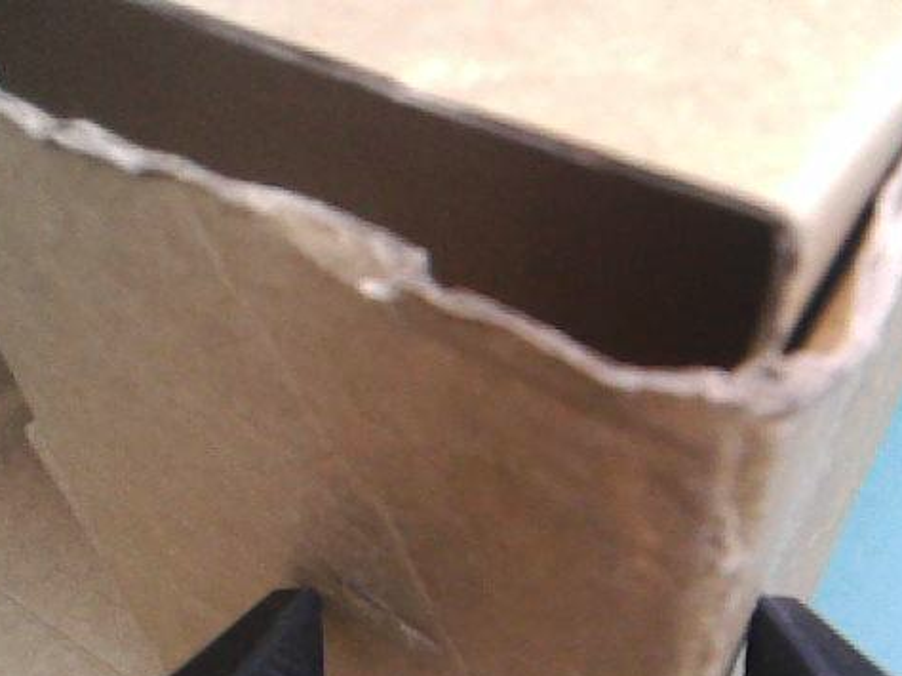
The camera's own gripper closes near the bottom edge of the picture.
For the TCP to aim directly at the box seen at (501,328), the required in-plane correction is 0 inches left and 2 inches up.
